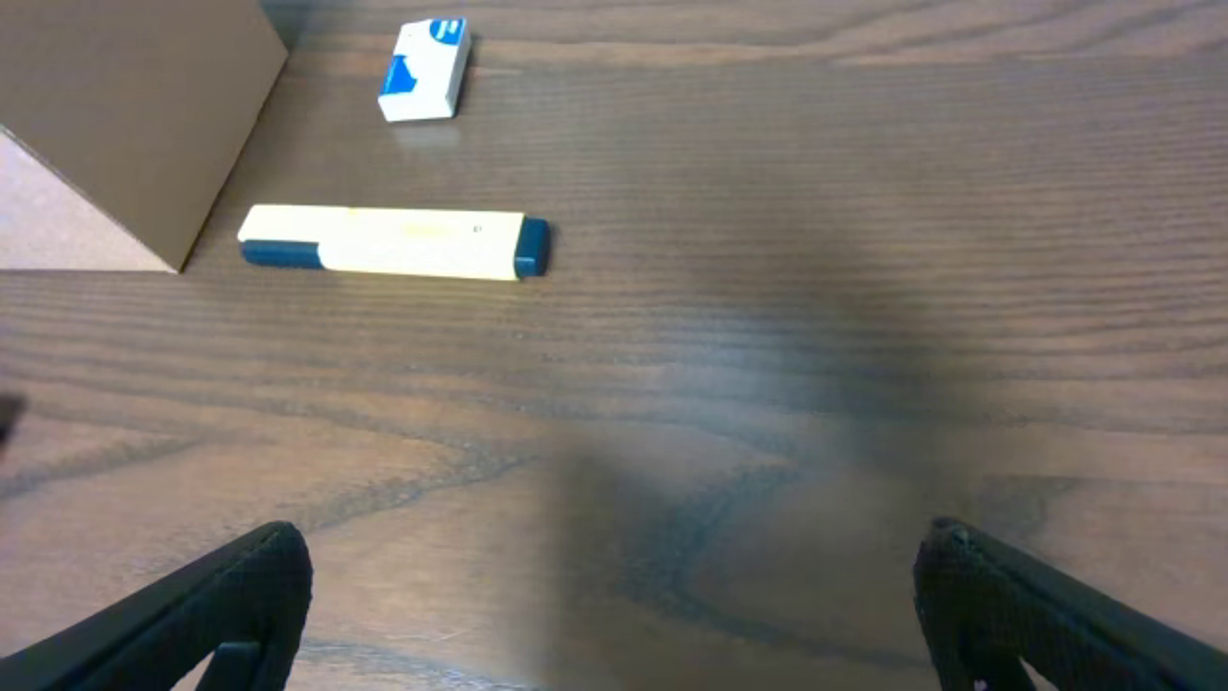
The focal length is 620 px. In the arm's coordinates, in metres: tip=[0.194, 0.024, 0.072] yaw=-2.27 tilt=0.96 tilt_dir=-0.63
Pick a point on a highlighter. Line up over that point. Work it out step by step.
Highlighter: pixel (338, 238)
Going straight down, the gripper lands at: (639, 629)
Error right in the picture: about -0.108 m
Error up in the picture: about 0.130 m
Picture right, in the arm's axes = (cos(yaw), sin(yaw)) = (cos(-2.27), sin(-2.27)) = (-0.644, -0.765)
Picture up, in the arm's axes = (-sin(yaw), cos(yaw)) = (0.765, -0.644)
Move = error right * picture right + error up * picture up = -0.108 * (-0.644, -0.765) + 0.130 * (0.765, -0.644) = (0.169, -0.001) m
Target = tip + move = (0.194, 0.024) + (0.169, -0.001) = (0.363, 0.023) m
Length of the move = sqrt(0.169^2 + (-0.001)^2) = 0.169 m
Lined up already (within 0.02 m)? 0.169 >= 0.02, so no
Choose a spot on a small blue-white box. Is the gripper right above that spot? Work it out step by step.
Small blue-white box: pixel (425, 75)
Going straight down, the gripper lands at: (639, 629)
Error right in the picture: about -0.088 m
Error up in the picture: about 0.217 m
Picture right, in the arm's axes = (cos(yaw), sin(yaw)) = (cos(-2.27), sin(-2.27)) = (-0.644, -0.765)
Picture up, in the arm's axes = (-sin(yaw), cos(yaw)) = (0.765, -0.644)
Move = error right * picture right + error up * picture up = -0.088 * (-0.644, -0.765) + 0.217 * (0.765, -0.644) = (0.223, -0.072) m
Target = tip + move = (0.194, 0.024) + (0.223, -0.072) = (0.417, -0.048) m
Length of the move = sqrt(0.223^2 + (-0.072)^2) = 0.234 m
Lined up (within 0.02 m)? 0.234 >= 0.02, so no
